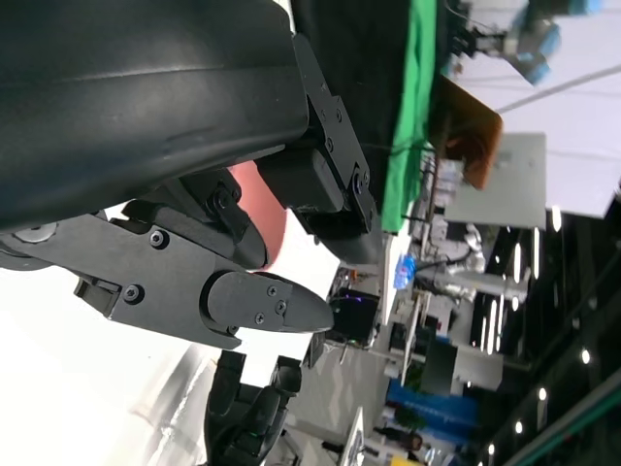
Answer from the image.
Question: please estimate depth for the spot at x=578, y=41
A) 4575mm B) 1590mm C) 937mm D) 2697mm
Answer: B

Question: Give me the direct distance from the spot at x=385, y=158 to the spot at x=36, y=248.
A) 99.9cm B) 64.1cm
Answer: A

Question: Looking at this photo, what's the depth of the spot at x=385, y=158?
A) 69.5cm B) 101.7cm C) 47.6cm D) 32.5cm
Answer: B

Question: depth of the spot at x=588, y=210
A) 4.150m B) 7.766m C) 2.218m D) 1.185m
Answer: C

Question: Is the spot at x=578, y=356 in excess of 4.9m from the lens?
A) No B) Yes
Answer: A

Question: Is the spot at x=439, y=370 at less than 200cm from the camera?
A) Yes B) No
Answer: B

